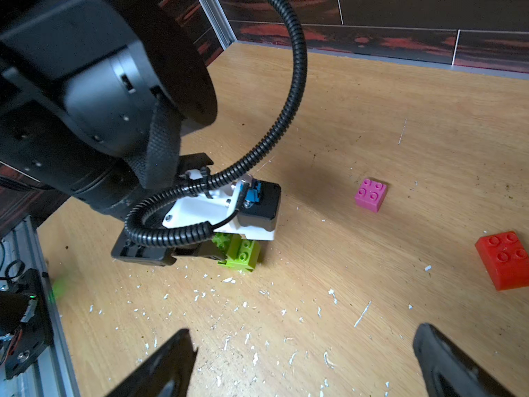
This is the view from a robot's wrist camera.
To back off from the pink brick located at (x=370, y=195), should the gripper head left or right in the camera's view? left
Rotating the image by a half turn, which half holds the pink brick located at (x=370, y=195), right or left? left
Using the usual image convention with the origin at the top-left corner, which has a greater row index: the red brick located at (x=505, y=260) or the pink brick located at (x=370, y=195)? the red brick
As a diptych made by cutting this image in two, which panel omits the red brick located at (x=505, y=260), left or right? left
